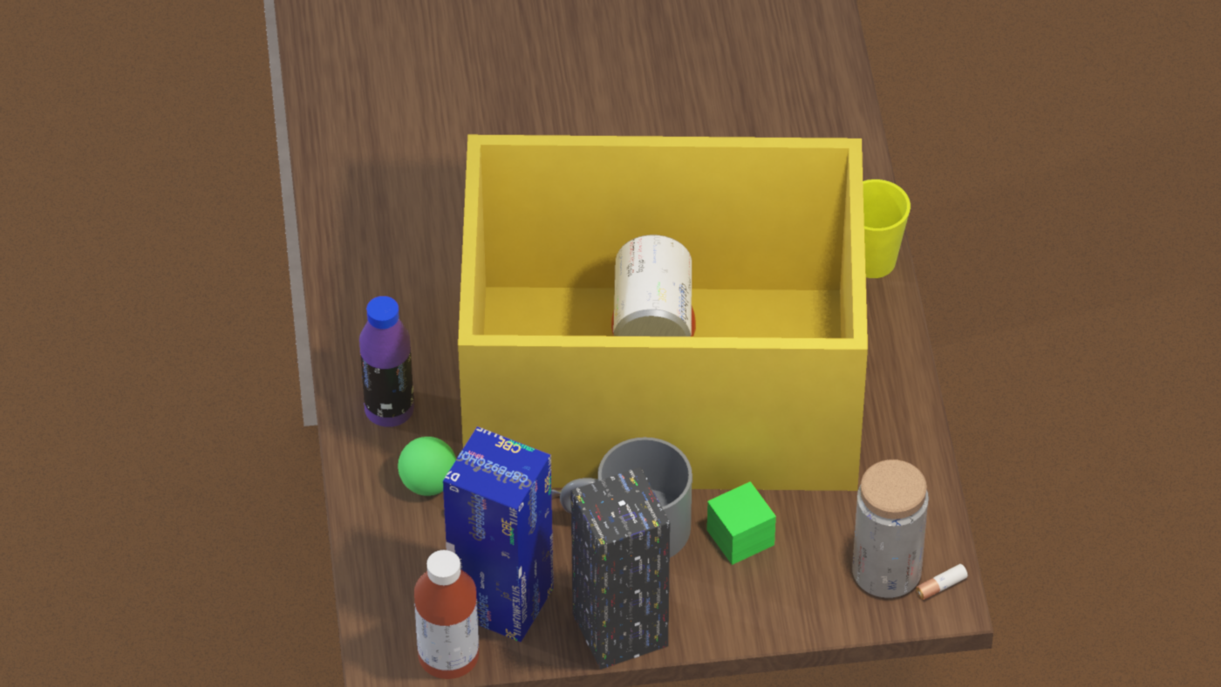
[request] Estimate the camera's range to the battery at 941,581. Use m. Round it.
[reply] 4.1
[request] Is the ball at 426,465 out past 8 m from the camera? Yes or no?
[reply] No.
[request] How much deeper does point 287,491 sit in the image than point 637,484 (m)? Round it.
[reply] 1.4
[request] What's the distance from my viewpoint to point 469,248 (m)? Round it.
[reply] 4.1
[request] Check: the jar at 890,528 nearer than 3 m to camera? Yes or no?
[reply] No.
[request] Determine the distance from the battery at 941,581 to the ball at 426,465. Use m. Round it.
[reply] 0.5
